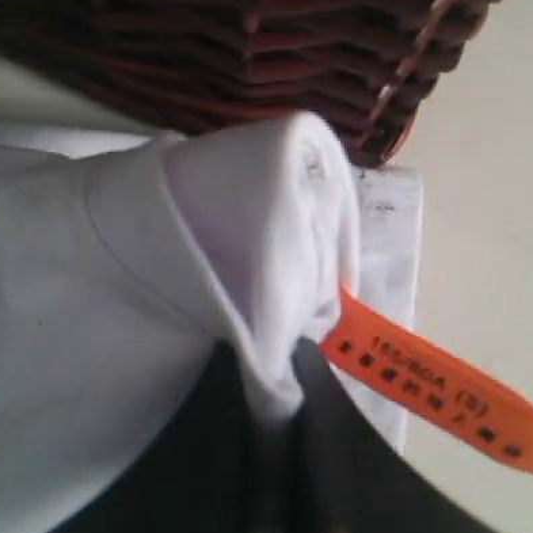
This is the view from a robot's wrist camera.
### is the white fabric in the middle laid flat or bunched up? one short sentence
The white fabric is bunched and folded over on itself.

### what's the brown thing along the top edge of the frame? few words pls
a woven wicker basket

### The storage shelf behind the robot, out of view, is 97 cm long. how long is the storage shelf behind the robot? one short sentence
The storage shelf is 97 cm long.

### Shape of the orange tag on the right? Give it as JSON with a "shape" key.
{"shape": "long narrow strip"}

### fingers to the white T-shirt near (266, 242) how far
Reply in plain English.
The gap from the gripper tips to the white T-shirt near (266, 242) is around 2.8 cm.

